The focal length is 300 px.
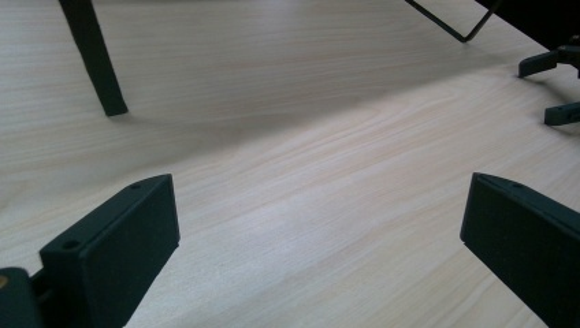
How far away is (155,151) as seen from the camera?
189 mm
